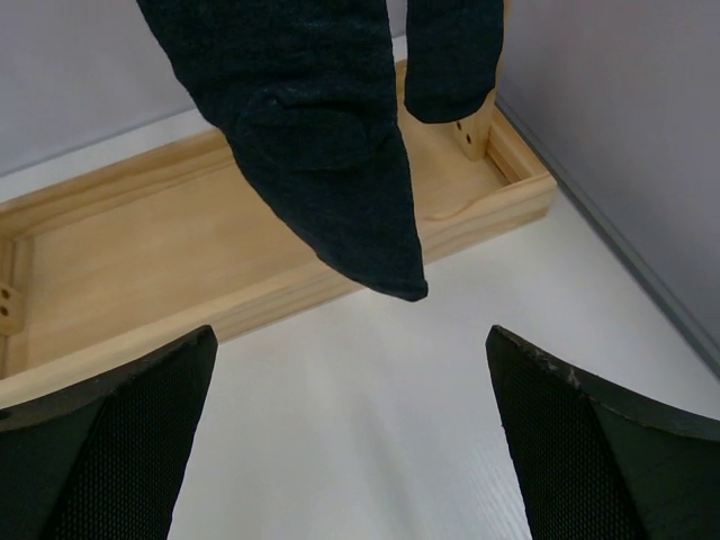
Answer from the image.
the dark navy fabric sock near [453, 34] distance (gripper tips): 24cm
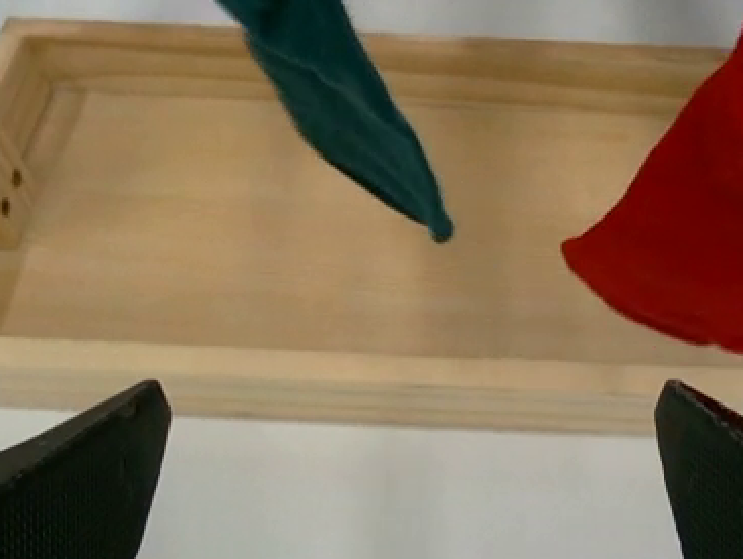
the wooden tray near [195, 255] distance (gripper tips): 34cm
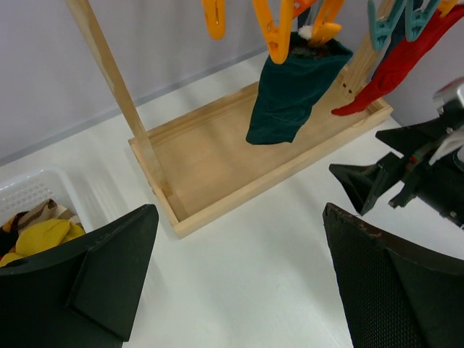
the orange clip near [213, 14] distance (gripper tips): 18cm
